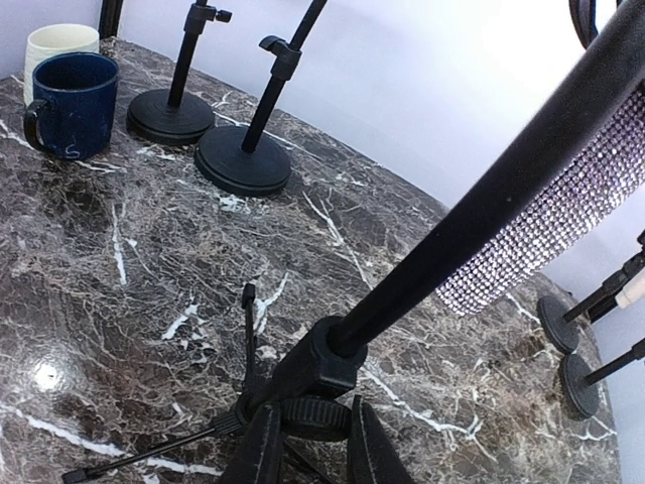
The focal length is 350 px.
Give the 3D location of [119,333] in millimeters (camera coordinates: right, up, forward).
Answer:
(-137, -64, 213)

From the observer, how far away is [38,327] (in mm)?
185

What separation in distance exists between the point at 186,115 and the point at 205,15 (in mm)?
125

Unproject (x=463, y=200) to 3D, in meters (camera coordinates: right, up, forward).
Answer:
(0.028, 0.008, 0.060)

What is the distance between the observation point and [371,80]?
0.477 metres

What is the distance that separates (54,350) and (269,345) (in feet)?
0.532

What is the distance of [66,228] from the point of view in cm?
24.1

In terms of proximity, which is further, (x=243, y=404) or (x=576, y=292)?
(x=576, y=292)

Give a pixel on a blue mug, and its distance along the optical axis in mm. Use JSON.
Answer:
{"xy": [72, 100], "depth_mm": 230}

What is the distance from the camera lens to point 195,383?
0.709ft

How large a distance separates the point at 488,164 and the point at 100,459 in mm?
602

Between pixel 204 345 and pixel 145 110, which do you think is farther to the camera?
pixel 145 110

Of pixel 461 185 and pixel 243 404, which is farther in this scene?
pixel 461 185

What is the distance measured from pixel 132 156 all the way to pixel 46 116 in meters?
0.106

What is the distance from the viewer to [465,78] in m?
0.433

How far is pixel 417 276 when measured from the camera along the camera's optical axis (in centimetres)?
7.0

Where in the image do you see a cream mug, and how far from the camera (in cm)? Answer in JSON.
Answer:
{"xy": [55, 40], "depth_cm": 29.3}

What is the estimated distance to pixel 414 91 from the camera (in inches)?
18.47

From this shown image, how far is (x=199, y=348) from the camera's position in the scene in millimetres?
234
